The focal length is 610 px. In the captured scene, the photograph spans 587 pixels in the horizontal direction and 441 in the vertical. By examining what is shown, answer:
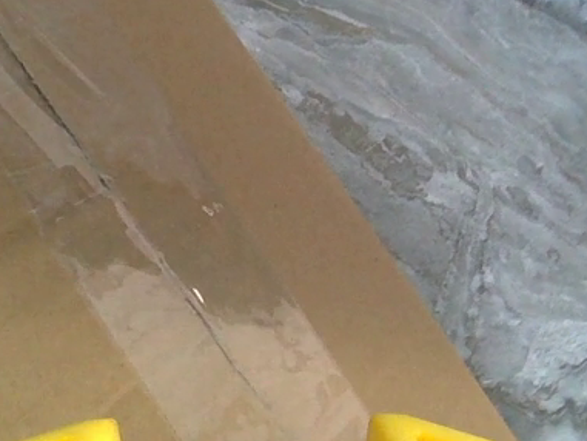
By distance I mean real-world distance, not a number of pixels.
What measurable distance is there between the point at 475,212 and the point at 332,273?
0.336m

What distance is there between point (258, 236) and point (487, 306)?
0.337 m

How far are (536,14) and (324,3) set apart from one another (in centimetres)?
28.1

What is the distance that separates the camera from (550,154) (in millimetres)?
570

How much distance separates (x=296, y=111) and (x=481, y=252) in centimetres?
18.2

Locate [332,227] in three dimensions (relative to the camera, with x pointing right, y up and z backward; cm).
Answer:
(1.1, -0.2, -18.4)

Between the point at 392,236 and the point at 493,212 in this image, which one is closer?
the point at 392,236

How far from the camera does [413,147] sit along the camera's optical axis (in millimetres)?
472

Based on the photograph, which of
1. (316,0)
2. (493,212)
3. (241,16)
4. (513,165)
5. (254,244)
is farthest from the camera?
(513,165)

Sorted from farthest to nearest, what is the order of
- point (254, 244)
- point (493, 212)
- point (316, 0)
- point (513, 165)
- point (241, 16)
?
point (513, 165), point (493, 212), point (316, 0), point (241, 16), point (254, 244)

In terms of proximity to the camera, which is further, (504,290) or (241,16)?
(504,290)

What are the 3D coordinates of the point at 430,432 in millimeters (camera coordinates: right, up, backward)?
(18, -28, -83)

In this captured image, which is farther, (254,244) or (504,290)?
(504,290)

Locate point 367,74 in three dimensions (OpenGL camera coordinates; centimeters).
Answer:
(5.5, 11.1, -46.8)

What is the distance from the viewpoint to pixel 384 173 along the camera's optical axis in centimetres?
44.6

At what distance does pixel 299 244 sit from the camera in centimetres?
17.6

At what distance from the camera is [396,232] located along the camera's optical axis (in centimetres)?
43.5

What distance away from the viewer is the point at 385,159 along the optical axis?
1.480ft

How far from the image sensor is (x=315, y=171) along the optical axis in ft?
0.616

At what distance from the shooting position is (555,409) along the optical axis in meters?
0.471

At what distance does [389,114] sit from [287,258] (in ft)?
1.040

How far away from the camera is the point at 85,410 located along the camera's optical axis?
0.132m
